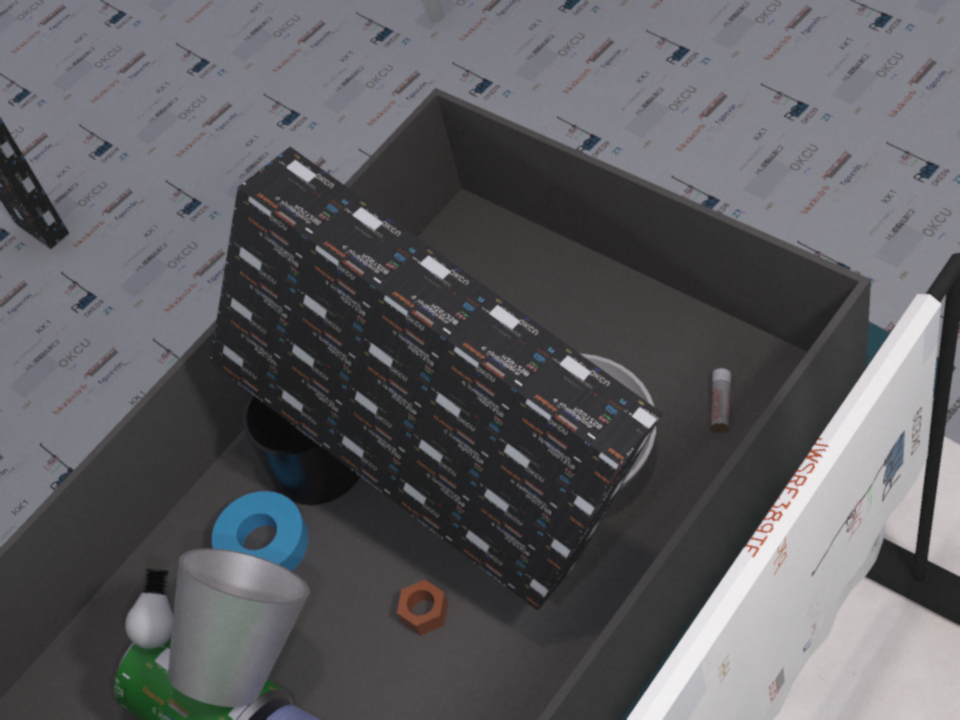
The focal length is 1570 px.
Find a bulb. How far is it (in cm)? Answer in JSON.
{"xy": [151, 613], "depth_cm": 107.0}
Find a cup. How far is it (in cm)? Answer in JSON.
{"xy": [228, 626], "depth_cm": 99.8}
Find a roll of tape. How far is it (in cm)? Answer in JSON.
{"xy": [257, 516], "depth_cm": 120.8}
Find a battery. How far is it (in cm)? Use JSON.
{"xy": [720, 400], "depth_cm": 119.8}
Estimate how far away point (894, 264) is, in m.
2.283
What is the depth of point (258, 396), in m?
1.117
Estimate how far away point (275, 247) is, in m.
0.995
